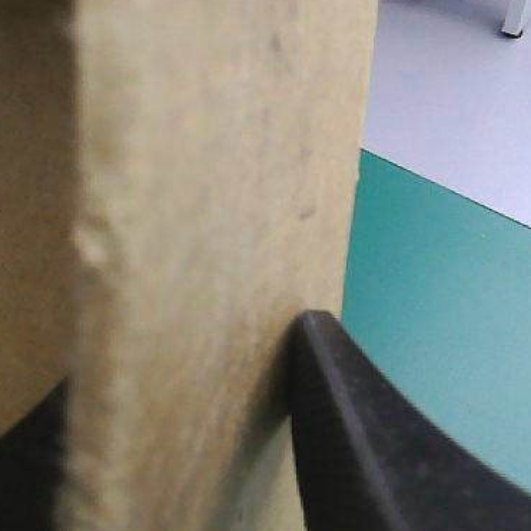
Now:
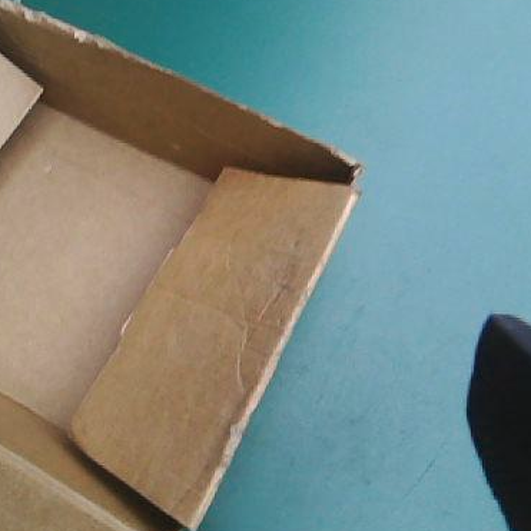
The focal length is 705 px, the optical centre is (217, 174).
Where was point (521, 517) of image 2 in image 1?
on the gripper
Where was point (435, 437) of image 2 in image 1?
out of view
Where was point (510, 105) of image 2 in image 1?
[514, 393]
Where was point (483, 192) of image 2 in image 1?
hidden
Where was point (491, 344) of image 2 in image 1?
on the gripper
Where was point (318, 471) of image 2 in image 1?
out of view
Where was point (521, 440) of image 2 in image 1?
on the gripper
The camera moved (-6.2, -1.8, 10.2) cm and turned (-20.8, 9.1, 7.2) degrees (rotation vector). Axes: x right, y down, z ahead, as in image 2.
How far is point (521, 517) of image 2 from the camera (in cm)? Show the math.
In image 1: it moves with the camera, so can't triangulate
Depth ≈ 10.5 cm
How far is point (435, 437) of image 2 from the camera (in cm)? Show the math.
In image 1: out of view, so can't triangulate
Depth ≈ 41.1 cm
